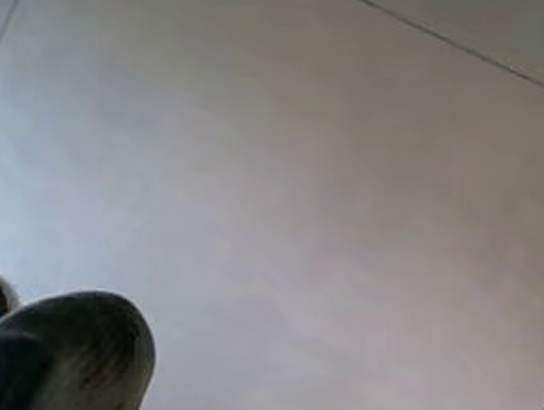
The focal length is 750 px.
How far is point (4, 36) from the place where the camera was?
2.269ft

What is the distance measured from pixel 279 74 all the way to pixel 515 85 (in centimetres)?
20.3

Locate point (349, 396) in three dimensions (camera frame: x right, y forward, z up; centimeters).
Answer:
(6.7, 63.2, -16.5)

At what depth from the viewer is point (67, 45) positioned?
0.683m

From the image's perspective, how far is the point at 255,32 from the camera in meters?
0.664

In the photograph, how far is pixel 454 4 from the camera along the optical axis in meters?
0.648

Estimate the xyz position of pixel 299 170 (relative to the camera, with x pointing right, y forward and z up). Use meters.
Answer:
(0.024, 0.650, 0.028)

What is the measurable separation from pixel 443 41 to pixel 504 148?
4.15 inches

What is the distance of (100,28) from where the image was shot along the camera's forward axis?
0.680 meters

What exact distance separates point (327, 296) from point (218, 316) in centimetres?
9.6

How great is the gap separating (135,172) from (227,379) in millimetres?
196

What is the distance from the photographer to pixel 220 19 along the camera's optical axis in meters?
0.668

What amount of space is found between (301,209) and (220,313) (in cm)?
11.4

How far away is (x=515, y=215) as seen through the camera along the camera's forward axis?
2.058 feet

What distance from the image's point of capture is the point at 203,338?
64.9 centimetres

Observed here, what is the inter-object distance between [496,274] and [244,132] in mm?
249

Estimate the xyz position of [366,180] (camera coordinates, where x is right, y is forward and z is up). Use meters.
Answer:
(0.081, 0.643, 0.021)

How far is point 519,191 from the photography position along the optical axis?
629 mm
